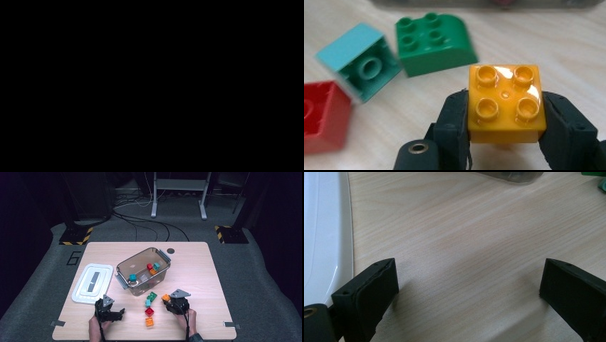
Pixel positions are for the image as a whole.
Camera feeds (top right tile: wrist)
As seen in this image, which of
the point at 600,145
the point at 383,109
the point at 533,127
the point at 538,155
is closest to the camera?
the point at 600,145

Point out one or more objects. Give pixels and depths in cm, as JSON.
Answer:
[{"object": "orange brick", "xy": [504, 103], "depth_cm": 8.6}]

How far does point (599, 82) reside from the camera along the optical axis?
13.8 cm

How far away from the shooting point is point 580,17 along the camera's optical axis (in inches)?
6.80

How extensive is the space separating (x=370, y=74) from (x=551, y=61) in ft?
0.375

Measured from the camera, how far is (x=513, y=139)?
86mm

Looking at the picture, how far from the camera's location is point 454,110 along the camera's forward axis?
81 mm

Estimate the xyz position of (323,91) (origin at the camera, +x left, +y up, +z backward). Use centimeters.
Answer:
(6.8, -0.4, -13.1)

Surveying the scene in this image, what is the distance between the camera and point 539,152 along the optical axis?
0.118 m

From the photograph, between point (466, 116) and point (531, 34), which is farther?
point (531, 34)

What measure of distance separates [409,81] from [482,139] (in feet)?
0.268

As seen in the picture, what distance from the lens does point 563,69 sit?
147 millimetres

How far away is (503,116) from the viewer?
84 millimetres

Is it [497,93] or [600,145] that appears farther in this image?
[497,93]

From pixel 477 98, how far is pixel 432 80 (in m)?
0.068

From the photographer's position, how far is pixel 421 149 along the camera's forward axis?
69 millimetres

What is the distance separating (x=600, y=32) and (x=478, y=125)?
13.6cm

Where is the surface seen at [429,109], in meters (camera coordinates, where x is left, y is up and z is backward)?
(0.014, -0.014, -0.141)
